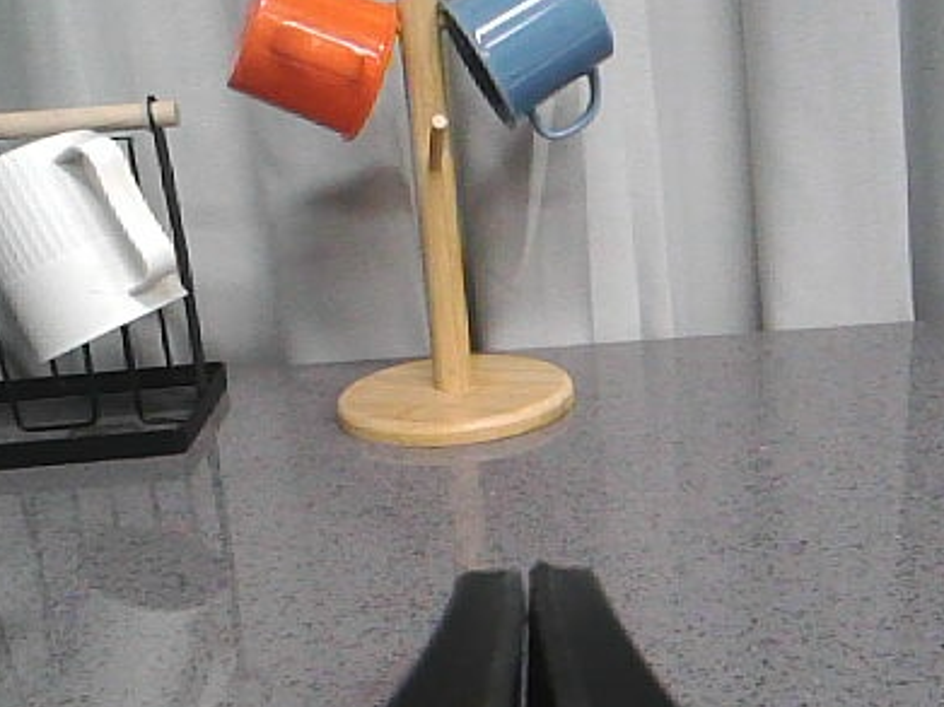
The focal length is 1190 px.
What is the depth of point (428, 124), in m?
0.600
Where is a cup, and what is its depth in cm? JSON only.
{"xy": [317, 42], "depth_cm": 58.2}
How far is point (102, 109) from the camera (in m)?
0.657
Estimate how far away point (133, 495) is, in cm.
58.0
